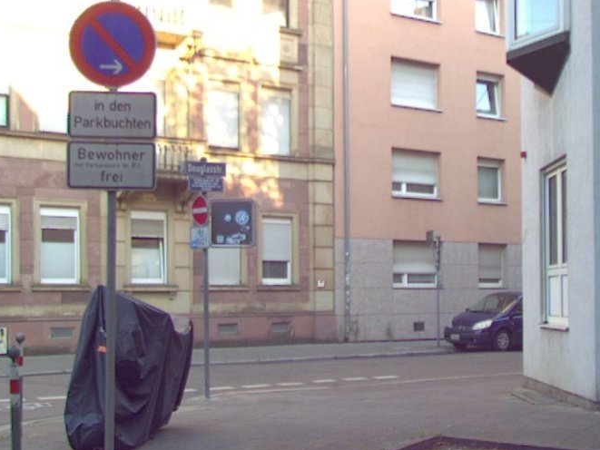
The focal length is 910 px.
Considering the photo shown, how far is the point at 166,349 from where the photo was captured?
8894 millimetres

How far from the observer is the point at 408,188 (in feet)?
93.5

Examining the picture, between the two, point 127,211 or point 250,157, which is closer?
point 127,211

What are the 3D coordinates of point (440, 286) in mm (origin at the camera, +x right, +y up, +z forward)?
(4020, -1710, 25768)

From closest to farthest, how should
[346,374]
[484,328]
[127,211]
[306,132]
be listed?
[346,374] → [127,211] → [484,328] → [306,132]

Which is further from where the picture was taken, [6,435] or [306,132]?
[306,132]

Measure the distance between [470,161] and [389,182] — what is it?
3489 millimetres

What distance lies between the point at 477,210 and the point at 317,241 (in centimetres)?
638

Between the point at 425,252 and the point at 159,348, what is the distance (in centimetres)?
2015

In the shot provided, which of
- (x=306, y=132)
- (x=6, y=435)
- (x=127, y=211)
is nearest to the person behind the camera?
(x=6, y=435)

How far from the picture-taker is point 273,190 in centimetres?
2521

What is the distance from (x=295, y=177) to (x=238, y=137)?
200cm

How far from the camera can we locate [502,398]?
1192cm

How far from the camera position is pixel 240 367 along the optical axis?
2000cm

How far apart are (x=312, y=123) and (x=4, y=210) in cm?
901

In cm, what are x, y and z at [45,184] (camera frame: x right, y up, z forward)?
(-607, 93, 2175)

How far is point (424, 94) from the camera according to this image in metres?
28.7

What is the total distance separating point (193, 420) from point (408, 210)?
58.5 feet

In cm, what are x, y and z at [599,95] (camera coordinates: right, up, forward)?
(332, 139, 1014)

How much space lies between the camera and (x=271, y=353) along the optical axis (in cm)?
2369

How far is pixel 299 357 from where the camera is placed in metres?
22.7

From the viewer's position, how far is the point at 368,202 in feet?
88.0

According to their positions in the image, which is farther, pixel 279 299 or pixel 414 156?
pixel 414 156
